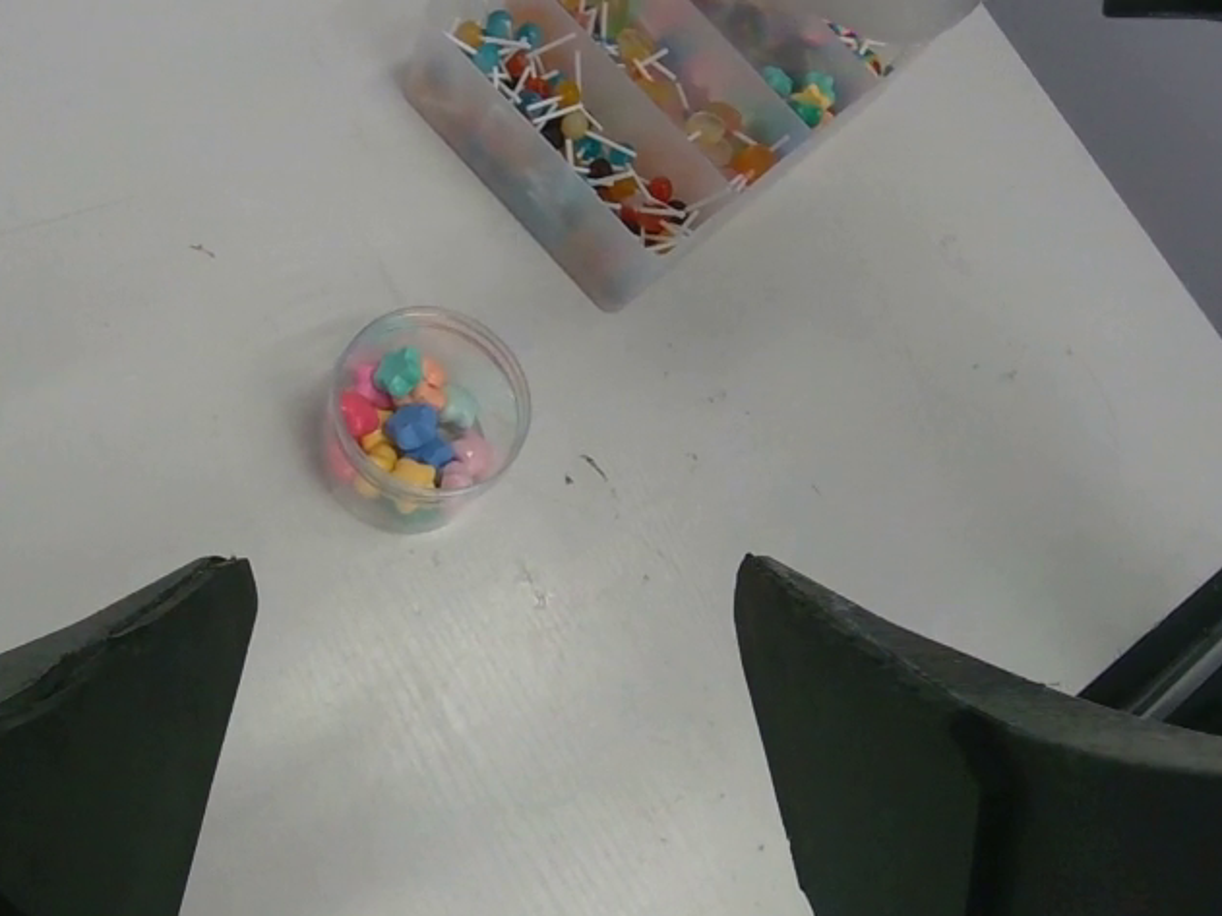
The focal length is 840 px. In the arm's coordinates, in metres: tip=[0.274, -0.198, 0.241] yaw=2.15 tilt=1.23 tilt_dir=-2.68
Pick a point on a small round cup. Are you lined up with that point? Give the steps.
Small round cup: at (403, 508)
Where the gripper would land if lowered vertically: (329, 683)
Offset right in the image ~ 0.023 m
Offset up in the image ~ 0.070 m
Image right, in the arm's axes = (cos(yaw), sin(yaw)) = (cos(2.15), sin(2.15)) = (-0.547, 0.837)
Image up, in the arm's axes = (-sin(yaw), cos(yaw)) = (-0.837, -0.547)
Move = offset right * image right + offset up * image up = 0.023 * (-0.547, 0.837) + 0.070 * (-0.837, -0.547) = (-0.071, -0.019) m
Goal = tip + move = (0.274, -0.198) + (-0.071, -0.019) = (0.203, -0.217) m
Distance to move = sqrt((-0.071)**2 + (-0.019)**2) = 0.073 m
Lined up (within 0.02 m)? 0.073 >= 0.02, so no
